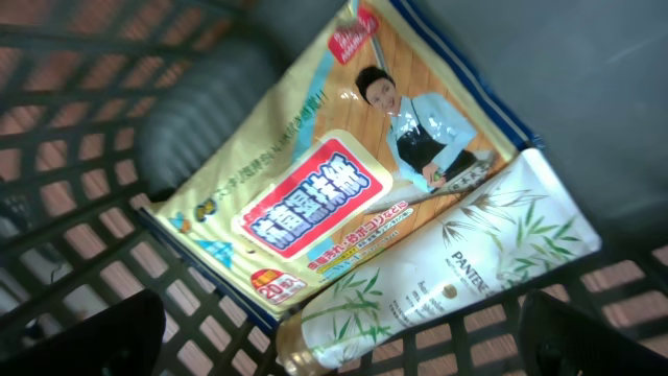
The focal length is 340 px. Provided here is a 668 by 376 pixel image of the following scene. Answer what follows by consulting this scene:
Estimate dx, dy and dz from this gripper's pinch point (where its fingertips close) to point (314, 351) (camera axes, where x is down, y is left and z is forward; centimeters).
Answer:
(7.8, 1.3, 13.7)

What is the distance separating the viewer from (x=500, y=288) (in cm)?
20.5

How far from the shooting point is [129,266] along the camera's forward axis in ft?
0.72

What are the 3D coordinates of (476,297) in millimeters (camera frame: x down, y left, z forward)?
(66, -86, 206)

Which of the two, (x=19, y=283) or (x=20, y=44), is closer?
(x=20, y=44)

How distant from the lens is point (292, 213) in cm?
20.8

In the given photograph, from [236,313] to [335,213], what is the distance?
0.13 m

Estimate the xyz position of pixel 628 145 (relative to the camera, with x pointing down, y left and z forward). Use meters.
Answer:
(-0.024, -0.159, 0.182)

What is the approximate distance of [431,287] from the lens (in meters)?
0.20

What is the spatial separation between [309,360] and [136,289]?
12.5 cm

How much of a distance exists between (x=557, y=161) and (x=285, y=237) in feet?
0.56

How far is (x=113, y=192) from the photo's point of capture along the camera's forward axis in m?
0.23

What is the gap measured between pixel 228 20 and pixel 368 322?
0.20m

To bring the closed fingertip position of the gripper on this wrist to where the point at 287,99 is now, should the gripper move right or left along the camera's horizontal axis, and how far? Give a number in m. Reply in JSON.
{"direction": "left", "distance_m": 0.026}

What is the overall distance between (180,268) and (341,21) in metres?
0.20

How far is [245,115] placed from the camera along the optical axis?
0.23 metres

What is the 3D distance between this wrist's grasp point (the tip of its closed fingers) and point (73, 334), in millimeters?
59

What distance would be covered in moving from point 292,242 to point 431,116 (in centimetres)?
11.6

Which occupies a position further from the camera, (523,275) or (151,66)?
(523,275)

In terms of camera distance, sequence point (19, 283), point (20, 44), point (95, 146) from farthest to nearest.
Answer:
point (95, 146), point (19, 283), point (20, 44)

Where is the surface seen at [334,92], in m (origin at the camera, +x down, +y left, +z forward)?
(-0.051, 0.000, 0.178)

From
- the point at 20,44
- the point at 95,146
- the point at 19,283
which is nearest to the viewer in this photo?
the point at 20,44

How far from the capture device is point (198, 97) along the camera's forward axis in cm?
23.0

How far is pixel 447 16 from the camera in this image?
179 millimetres

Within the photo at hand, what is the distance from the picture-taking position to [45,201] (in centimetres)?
19.2

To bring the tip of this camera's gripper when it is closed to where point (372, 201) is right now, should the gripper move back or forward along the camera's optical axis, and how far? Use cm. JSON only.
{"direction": "forward", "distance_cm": 10.6}

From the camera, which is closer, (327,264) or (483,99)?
(483,99)
